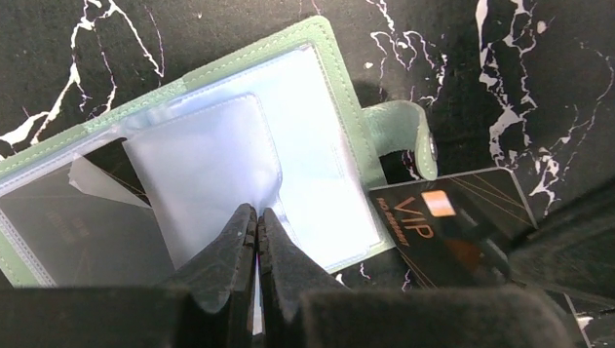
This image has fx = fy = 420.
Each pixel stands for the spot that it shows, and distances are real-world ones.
- distance pixel <149, 89> and pixel <403, 127>
- 10.2 cm
- Estimate the distance from the camera to pixel <403, 127>.
- 17.7 cm
- distance camera pixel <198, 56>
- 15.6 cm
- From this vantage point, how far off is pixel <425, 96>?
- 17.8 cm
- What depth would a depth sensor at the camera report for pixel <96, 48>?
- 14.8 cm
- How much distance separates the camera from pixel <563, 156>?
- 20.0 cm
